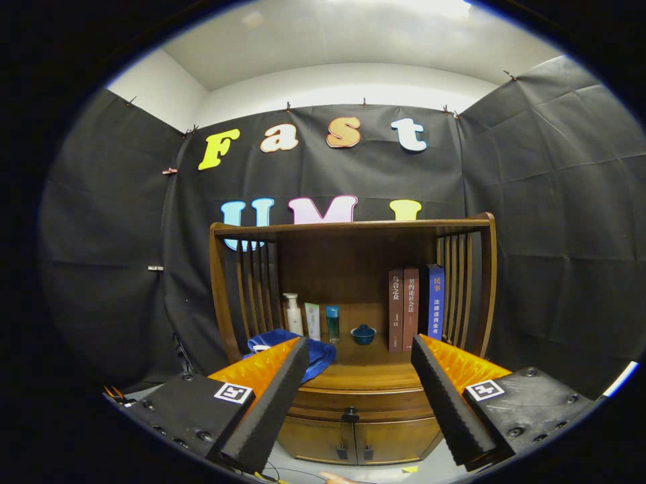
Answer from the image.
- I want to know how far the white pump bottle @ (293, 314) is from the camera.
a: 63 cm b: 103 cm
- a
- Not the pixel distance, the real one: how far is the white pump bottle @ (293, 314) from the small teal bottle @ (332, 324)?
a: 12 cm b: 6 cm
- a
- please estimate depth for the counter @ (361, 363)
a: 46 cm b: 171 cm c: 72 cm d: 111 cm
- a
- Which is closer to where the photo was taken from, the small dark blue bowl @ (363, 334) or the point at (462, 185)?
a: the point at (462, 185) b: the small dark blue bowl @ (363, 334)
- b
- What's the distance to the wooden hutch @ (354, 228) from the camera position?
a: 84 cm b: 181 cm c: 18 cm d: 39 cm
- d
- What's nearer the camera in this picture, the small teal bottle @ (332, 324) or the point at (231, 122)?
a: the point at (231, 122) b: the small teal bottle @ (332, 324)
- b
